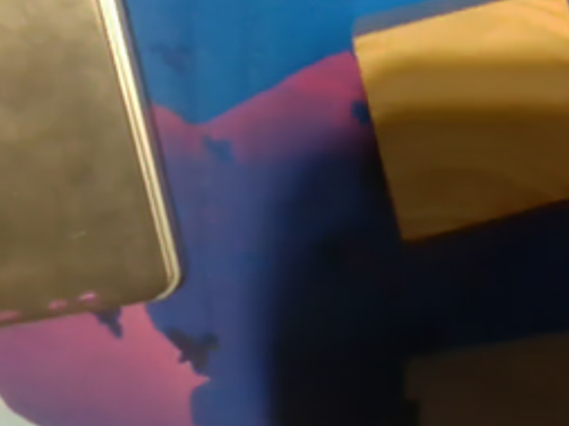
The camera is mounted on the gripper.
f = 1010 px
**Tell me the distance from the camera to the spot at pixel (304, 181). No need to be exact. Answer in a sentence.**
It's roughly 28 cm from the lens.

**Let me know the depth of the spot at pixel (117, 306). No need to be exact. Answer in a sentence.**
I'd estimate 28 cm.

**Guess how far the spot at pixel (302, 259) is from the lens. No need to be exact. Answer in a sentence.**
It's roughly 29 cm from the lens.

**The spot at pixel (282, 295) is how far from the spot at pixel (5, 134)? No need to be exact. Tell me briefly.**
Around 8 cm.

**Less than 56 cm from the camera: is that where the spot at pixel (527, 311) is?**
Yes.

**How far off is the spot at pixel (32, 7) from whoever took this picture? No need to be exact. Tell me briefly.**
About 26 cm.

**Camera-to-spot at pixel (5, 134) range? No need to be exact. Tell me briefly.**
Around 27 cm.

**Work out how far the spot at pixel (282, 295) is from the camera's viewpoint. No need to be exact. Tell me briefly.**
Maybe 29 cm.

